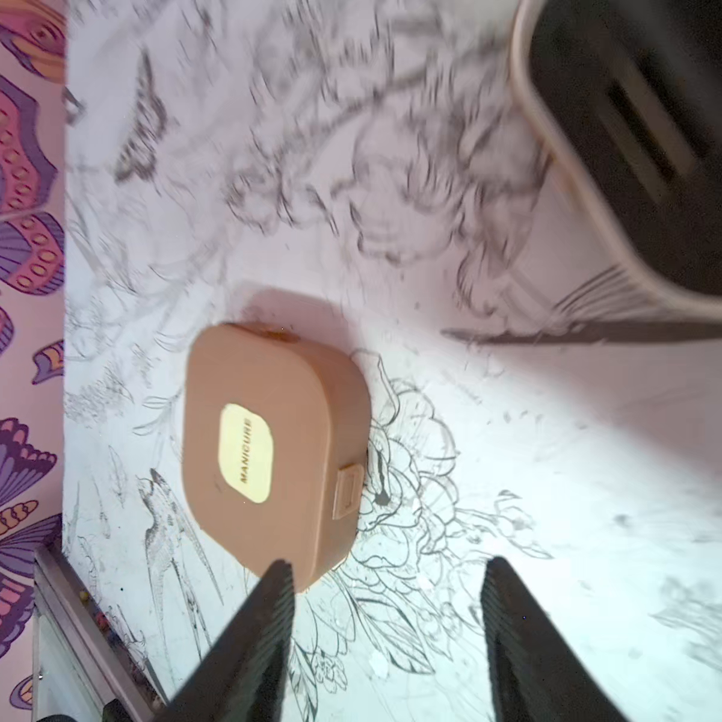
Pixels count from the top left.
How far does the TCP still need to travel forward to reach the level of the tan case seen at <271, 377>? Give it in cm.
9.3
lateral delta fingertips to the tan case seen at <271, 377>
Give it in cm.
5.3 left
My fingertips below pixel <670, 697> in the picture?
no
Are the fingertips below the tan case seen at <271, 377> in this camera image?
yes
